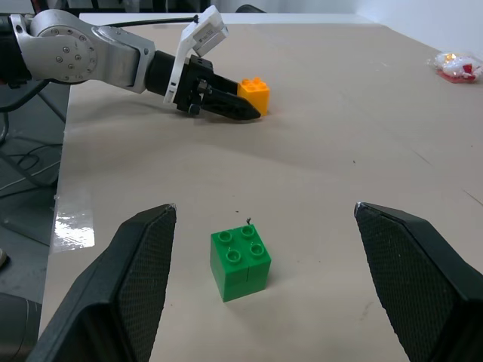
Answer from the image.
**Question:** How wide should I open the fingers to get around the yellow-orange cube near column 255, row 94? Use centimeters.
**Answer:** Somewhere near 4.2 cm.

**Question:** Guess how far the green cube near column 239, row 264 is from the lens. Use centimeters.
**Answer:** 18.5 cm, roughly.

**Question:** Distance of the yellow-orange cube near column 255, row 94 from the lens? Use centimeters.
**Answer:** About 35.8 cm from the camera.

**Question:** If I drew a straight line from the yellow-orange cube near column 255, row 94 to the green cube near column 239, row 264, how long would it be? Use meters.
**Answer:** Close to 0.233 m.

